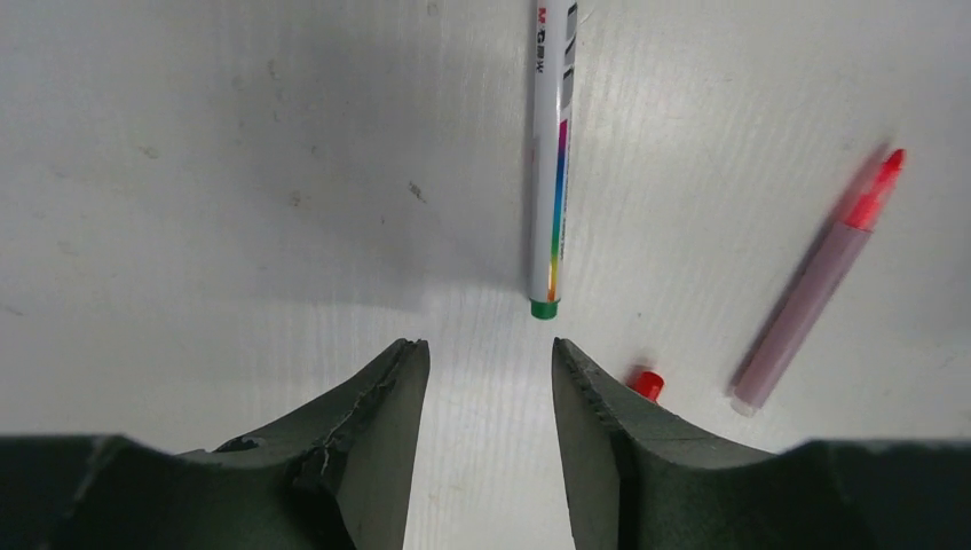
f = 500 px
**Question:** In this image, is the pale red-pink pen near (851, 232) less than 20 centimetres from the tips of the fingers?
**Answer:** yep

**Question:** You're trying to reach the small red cap near (645, 378). Move left or right?
**Answer:** right

**Question:** Along the gripper's pointing direction, how far is the fingertip plane from the small red cap near (645, 378) in centimetres?
**Answer:** 1.0 centimetres

